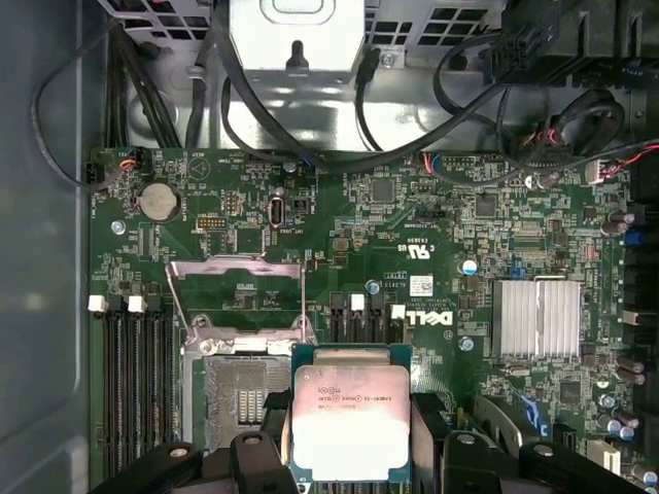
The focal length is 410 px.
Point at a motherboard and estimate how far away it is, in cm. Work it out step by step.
Pixel: (209, 241)
Opposite edges: (91, 318), (622, 300)
Span in pixels = √((622 − 91)² + (318 − 300)²) = 531 px
Actual span ≈ 29.6 cm
Distance = focal length × actual span / span in pixels = 410 × 29.6 / 531 = 22.9 cm
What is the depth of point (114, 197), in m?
0.226
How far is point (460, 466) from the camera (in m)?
0.092
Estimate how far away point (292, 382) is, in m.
0.146
